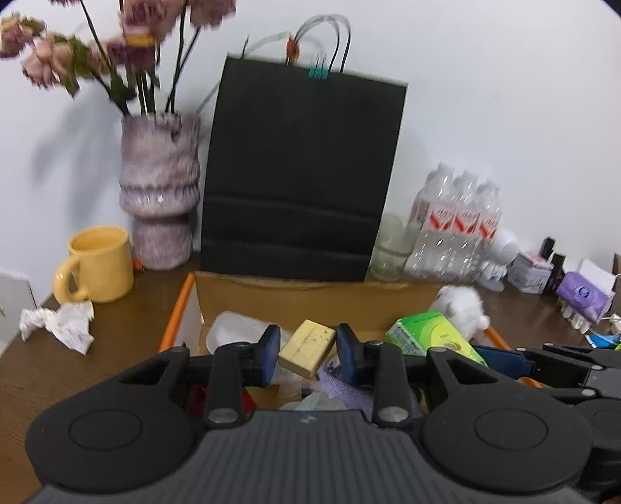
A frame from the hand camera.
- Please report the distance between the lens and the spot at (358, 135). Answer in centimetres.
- 37 cm
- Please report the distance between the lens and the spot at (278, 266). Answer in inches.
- 17 in
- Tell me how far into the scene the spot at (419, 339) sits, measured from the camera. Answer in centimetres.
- 17 cm
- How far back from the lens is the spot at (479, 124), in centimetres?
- 47 cm
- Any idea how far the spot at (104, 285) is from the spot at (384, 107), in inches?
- 18 in
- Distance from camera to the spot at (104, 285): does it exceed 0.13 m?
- yes
